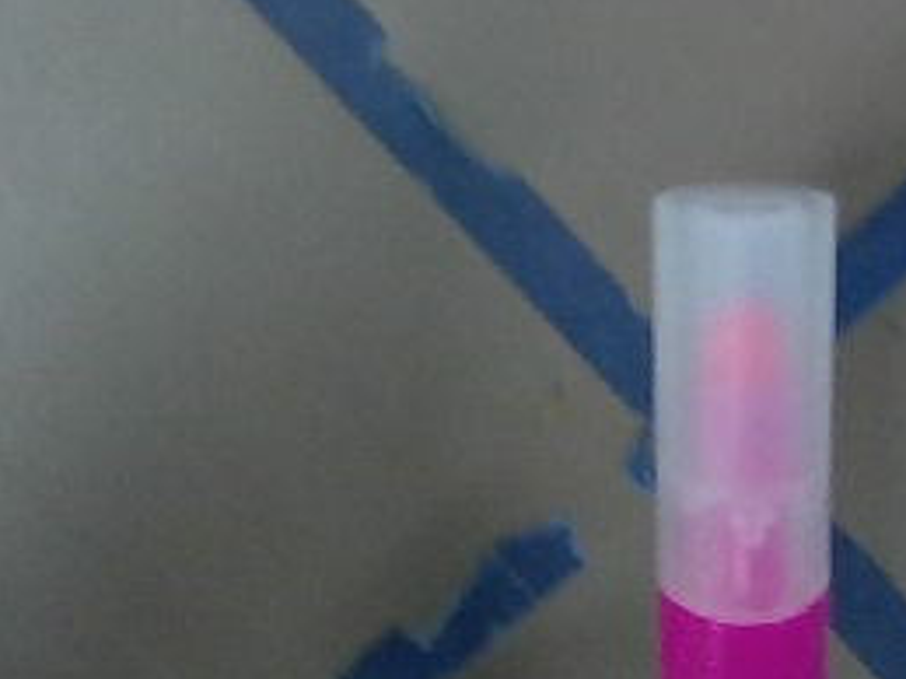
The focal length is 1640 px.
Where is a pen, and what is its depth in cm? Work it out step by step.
Location: (739, 257)
Endpoints: (662, 633), (823, 633)
Size in pixels = 823 - 662 = 161 px
Physical size ≈ 1.5 cm
Depth = focal length * physical size / size in pixels = 1640 * 1.5 / 161 = 15.3 cm
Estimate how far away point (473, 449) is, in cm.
21.2
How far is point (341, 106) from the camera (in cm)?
20.1
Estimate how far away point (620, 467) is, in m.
0.214
